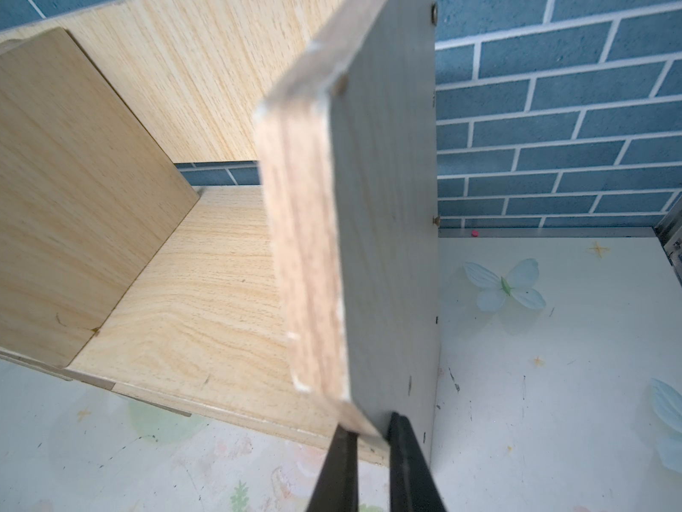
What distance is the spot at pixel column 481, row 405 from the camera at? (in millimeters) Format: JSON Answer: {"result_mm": 324}
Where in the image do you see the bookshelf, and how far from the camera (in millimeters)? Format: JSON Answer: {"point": [201, 274], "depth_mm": 206}
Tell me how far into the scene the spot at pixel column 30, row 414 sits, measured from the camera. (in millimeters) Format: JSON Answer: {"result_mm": 488}
